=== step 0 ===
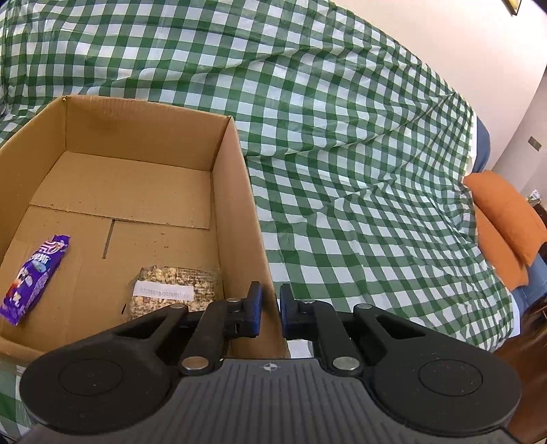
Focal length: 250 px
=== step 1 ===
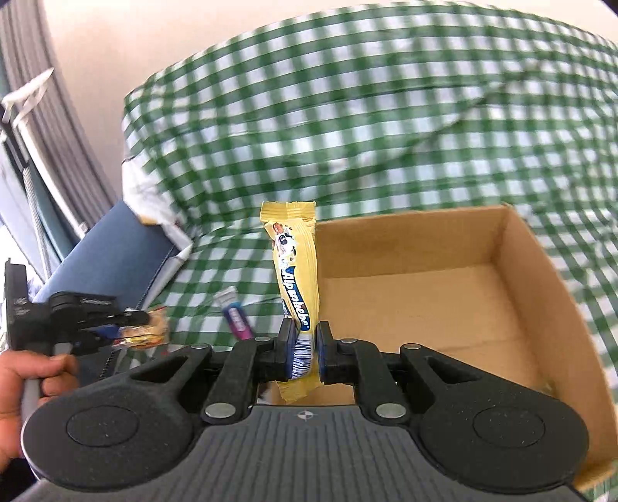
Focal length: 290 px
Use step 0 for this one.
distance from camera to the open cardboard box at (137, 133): 32.7 cm
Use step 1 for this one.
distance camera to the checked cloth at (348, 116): 52.4 cm
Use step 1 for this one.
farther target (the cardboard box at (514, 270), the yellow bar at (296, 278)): the cardboard box
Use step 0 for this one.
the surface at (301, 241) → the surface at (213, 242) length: 16.1 cm
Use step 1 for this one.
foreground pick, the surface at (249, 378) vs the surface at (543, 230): the surface at (249, 378)
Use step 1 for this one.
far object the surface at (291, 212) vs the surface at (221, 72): the surface at (221, 72)
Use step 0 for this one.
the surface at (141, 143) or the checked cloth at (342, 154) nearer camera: the surface at (141, 143)
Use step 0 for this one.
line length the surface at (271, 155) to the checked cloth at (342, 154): 21.6 cm
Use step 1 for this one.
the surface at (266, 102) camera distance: 53.5 cm
